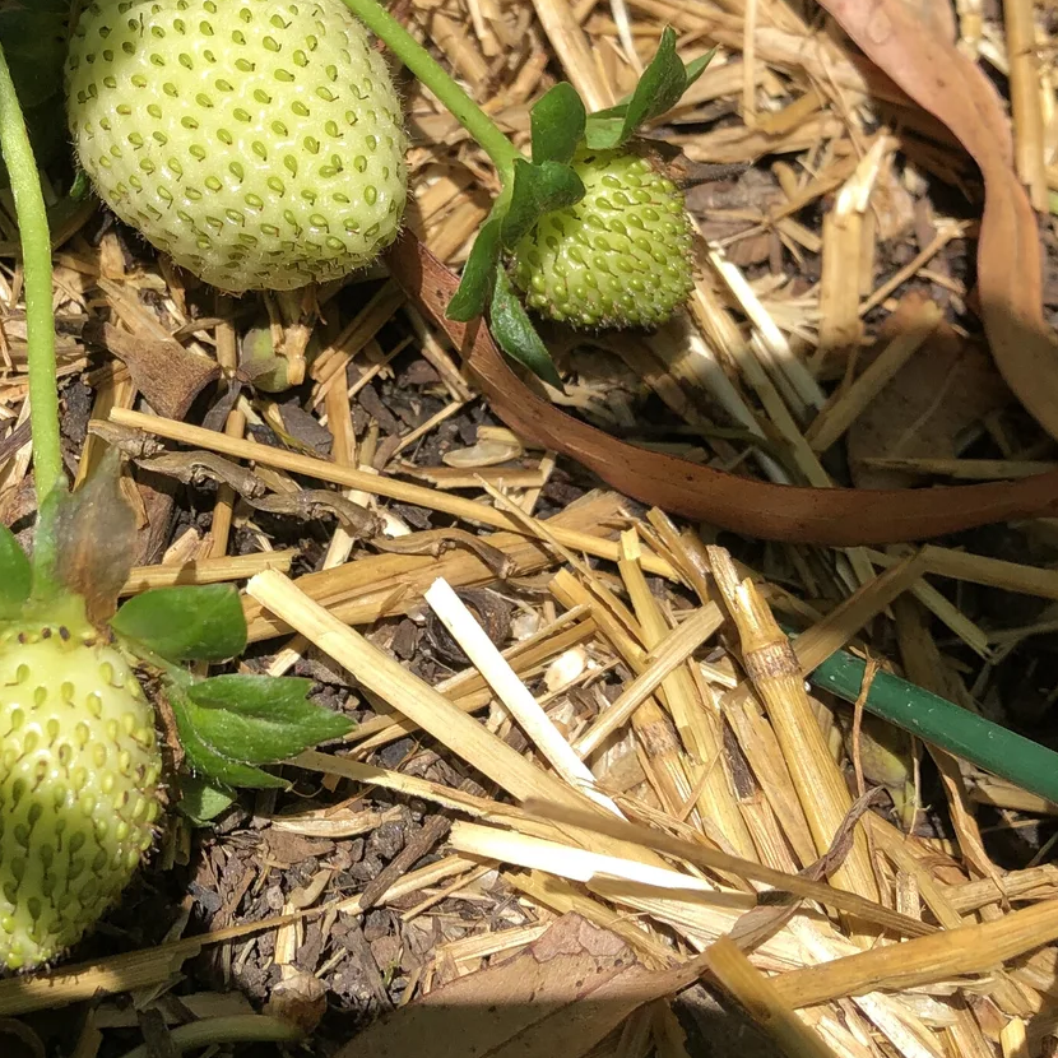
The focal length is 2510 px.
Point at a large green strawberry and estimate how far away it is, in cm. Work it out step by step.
Location: (37, 790)
Edges: (9, 969), (68, 622)
Apparent size = √((68 − 9)² + (969 − 622)²) = 352 px
True size ≈ 2.6 cm
Depth = focal length × true size ÷ apparent size = 2510 × 2.6 ÷ 352 = 18.5 cm
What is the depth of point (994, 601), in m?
0.231
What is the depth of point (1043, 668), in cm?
22.9
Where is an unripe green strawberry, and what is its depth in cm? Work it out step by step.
Location: (239, 125)
Edges: (88, 5), (389, 240)
Apparent size = √((389 − 88)² + (240 − 5)²) = 382 px
True size ≈ 3.1 cm
Depth = focal length × true size ÷ apparent size = 2510 × 3.1 ÷ 382 = 20.4 cm
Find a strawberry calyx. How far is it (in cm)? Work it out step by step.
Location: (555, 191)
Edges: (481, 316), (664, 28)
Apparent size = √((664 − 481)² + (316 − 28)²) = 341 px
True size ≈ 2.9 cm
Depth = focal length × true size ÷ apparent size = 2510 × 2.9 ÷ 341 = 21.3 cm
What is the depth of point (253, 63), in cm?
20.4
